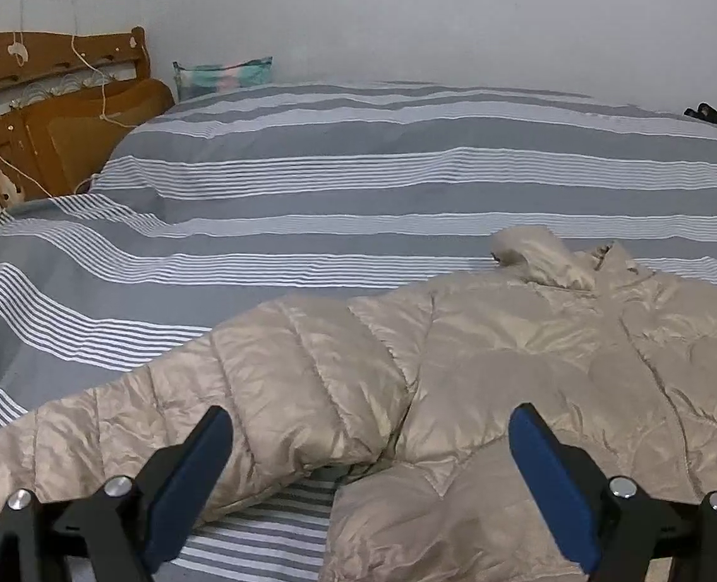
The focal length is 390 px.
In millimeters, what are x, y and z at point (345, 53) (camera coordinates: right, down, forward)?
(-54, -865, 1233)

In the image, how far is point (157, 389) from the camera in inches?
10.91

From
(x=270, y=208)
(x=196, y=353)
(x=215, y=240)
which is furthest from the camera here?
(x=270, y=208)

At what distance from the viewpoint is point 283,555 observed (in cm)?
19.3

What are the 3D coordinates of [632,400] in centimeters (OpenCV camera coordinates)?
(19.4, 7.7, 21.8)

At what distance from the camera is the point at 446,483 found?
201mm

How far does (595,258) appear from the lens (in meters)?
0.432

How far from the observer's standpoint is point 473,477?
0.198 m

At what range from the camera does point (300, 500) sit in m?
0.231

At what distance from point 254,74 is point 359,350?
1.351m

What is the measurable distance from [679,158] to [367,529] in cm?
106.4

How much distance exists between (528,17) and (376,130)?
0.900m

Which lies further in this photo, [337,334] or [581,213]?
[581,213]

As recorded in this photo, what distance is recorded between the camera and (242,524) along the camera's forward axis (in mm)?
214

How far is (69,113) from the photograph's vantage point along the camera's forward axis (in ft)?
2.766

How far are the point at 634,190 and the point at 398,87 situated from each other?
2.380ft

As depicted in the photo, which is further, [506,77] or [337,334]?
[506,77]

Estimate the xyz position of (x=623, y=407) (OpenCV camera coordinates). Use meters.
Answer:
(0.184, 0.080, 0.216)

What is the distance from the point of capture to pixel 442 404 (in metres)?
0.252

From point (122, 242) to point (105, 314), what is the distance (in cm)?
23.4

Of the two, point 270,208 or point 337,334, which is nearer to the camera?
point 337,334

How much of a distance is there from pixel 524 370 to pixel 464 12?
4.494ft

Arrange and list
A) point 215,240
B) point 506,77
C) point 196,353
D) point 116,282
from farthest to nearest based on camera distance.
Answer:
point 506,77
point 215,240
point 116,282
point 196,353
